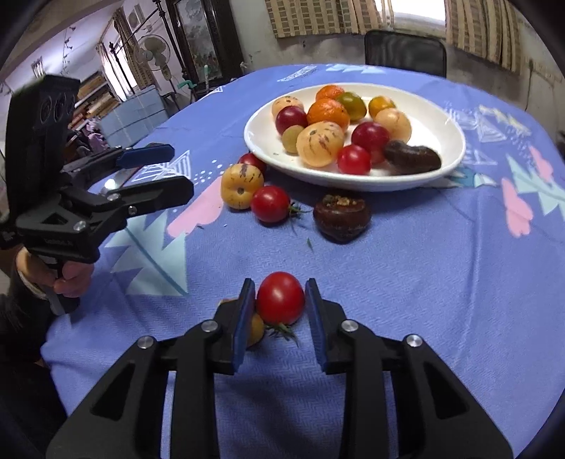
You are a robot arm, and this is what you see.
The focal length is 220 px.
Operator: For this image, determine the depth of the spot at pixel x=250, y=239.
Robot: 173 millimeters.
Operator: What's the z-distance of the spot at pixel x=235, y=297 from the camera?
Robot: 143 millimeters.
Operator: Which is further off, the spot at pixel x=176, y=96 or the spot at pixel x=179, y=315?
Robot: The spot at pixel x=176, y=96.
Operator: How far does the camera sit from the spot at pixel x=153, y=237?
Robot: 199 millimeters.
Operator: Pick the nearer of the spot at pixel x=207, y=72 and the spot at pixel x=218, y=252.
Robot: The spot at pixel x=218, y=252.
